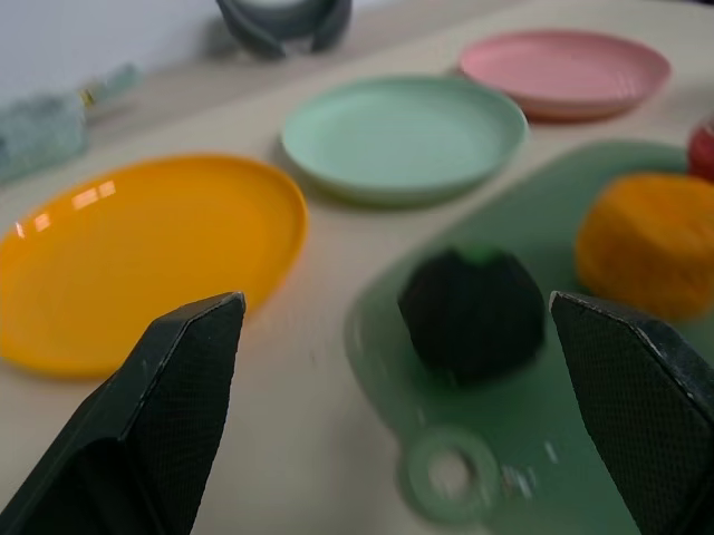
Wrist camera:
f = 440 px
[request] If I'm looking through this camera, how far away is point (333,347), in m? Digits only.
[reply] 0.223
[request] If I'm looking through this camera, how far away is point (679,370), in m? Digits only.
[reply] 0.064
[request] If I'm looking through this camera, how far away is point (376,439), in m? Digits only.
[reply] 0.184
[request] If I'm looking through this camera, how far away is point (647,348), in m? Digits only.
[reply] 0.068
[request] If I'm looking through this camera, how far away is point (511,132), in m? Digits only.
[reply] 0.349
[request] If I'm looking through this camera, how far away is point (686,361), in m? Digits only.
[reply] 0.065
